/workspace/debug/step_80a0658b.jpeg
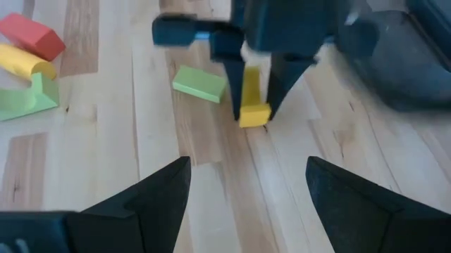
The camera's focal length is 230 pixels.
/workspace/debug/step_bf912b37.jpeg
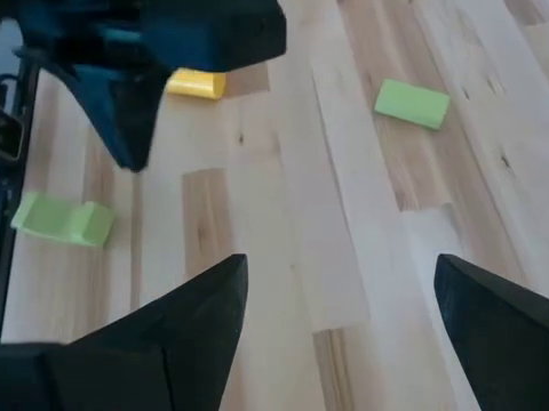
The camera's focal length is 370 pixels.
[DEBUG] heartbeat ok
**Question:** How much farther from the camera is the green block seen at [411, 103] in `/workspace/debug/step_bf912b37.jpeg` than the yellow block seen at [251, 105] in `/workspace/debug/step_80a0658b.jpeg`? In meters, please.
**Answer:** 0.089 m.

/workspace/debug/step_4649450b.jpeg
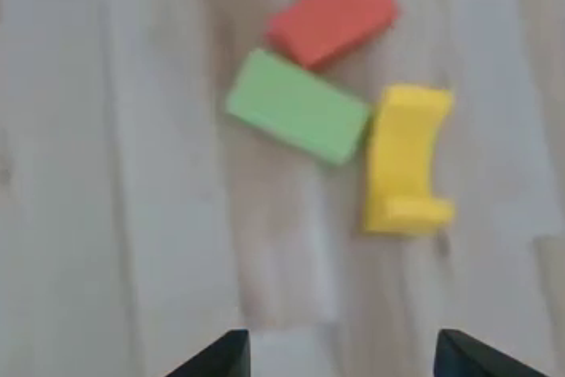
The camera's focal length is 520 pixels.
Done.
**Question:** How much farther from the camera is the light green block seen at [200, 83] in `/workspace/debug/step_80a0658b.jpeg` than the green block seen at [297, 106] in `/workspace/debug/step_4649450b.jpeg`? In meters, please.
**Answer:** 0.042 m.

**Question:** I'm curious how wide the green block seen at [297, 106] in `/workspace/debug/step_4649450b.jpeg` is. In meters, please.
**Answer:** 0.034 m.

